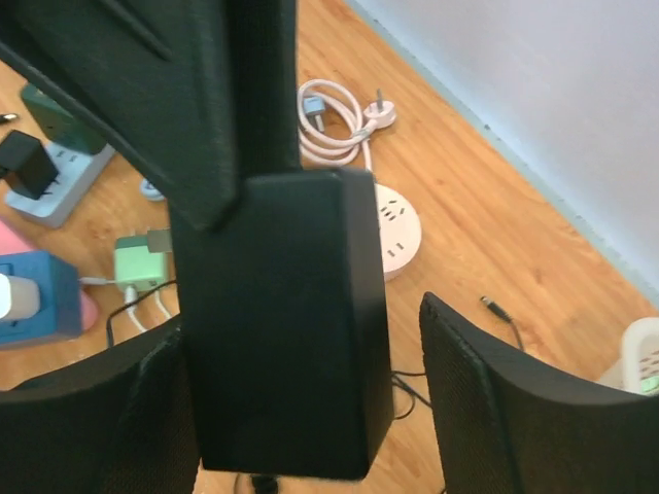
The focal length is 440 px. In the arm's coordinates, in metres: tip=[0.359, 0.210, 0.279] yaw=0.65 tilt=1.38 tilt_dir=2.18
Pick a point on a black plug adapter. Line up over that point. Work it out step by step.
Black plug adapter: at (19, 156)
Going straight down, the gripper lands at: (323, 302)
Offset right in the picture ≈ -0.224 m
Offset up in the picture ≈ 0.178 m
Picture right, in the arm's axes = (cos(yaw), sin(yaw)) = (cos(0.65), sin(0.65)) = (0.796, 0.605)
Picture up, in the arm's axes = (-sin(yaw), cos(yaw)) = (-0.605, 0.796)
Move = offset right × picture right + offset up × picture up = -0.224 × (0.796, 0.605) + 0.178 × (-0.605, 0.796) = (-0.286, 0.006) m
Target = tip + move = (0.359, 0.210) + (-0.286, 0.006) = (0.073, 0.216) m
Length of the move = √((-0.286)² + 0.006²) = 0.286 m
Lined up already (within 0.02 m)? 0.286 ≥ 0.02, so no
